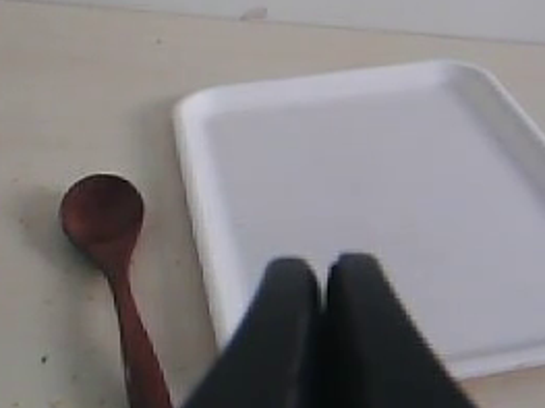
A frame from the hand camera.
point (127, 226) observed depth: 19.8 inches.
point (150, 382) vs point (189, 11) farther: Point (189, 11).
measured depth of point (154, 21): 29.0 inches.
closer one (point (262, 328), point (38, 146)): Point (262, 328).
